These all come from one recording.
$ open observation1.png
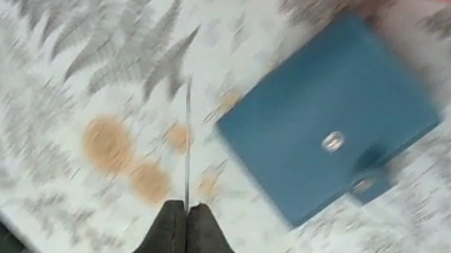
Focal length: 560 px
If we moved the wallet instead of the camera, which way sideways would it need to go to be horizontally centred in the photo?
left

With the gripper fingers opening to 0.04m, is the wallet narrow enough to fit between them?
no

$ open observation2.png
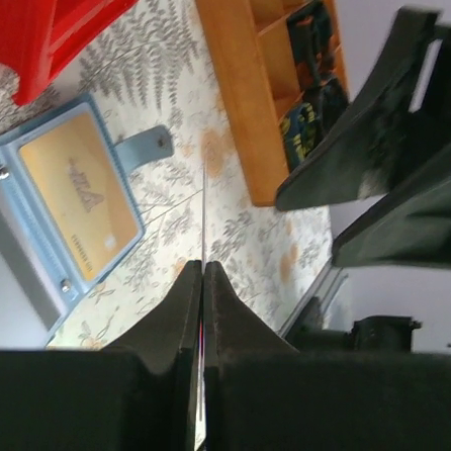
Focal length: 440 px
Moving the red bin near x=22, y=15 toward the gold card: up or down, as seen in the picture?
down

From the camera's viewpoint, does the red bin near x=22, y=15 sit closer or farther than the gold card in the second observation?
closer

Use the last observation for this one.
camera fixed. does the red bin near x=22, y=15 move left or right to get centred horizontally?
right

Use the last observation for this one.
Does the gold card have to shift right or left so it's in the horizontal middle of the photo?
right

